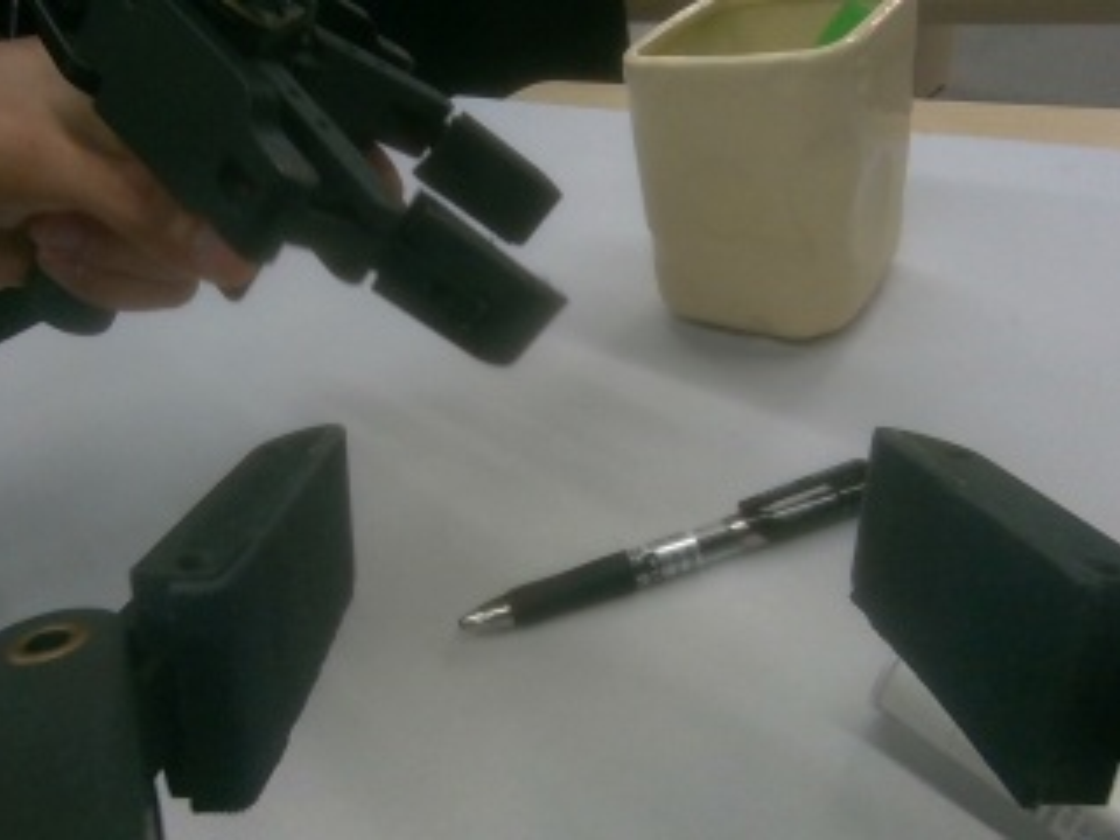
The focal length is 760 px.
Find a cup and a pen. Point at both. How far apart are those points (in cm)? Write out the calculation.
Cup: at (768, 106), depth ≈ 23.8 cm
Pen: at (810, 498), depth ≈ 22.8 cm
Gap in the image plane ≈ 12.3 cm
Depth gap = 23.8 - 22.8 = 1.0 cm
Straight-line distance = √(gap in the image plane² + depth gap²) = √(12.3² + 1.0²) = 12.3 cm
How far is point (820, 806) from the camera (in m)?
0.174
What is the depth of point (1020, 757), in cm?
7.4
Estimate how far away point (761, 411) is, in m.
0.277
